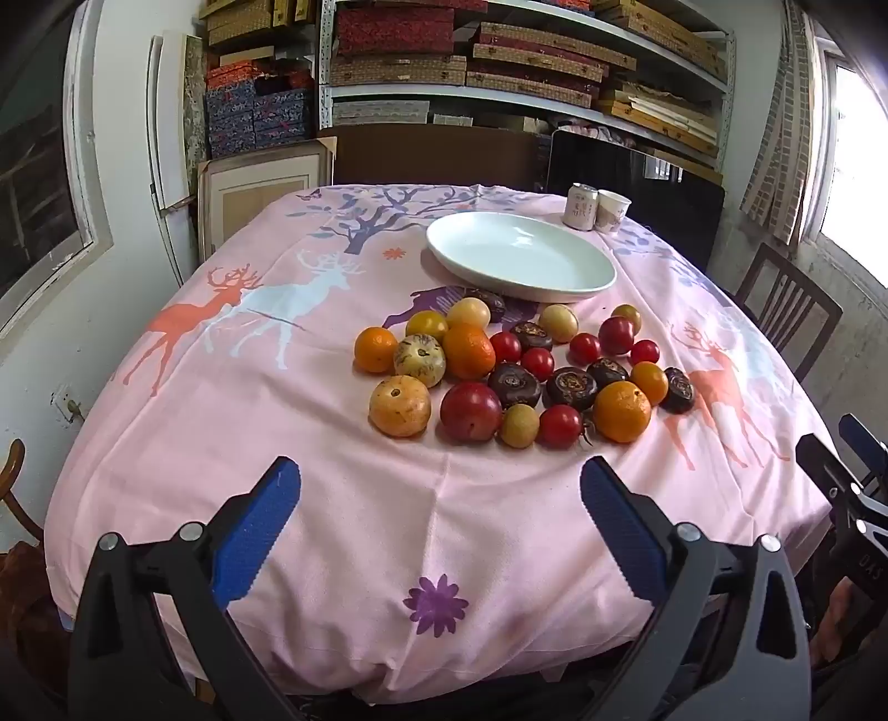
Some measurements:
[request] Which is nearer to bumping into the top border of the picture: the paper cup or the fruit at (399, 401)?
[reply] The paper cup
[request] Turn the photo upside down with a half-turn. Is the paper cup then to the left or right of the fruit at (399, 401)?
[reply] Left
[request] Would it be wrong to say the paper cup is in the right half of the picture?
[reply] No
[request] Zoomed in at the top of this image and scrolling down, which of the paper cup or the fruit at (399, 401) comes into view first?
[reply] The paper cup
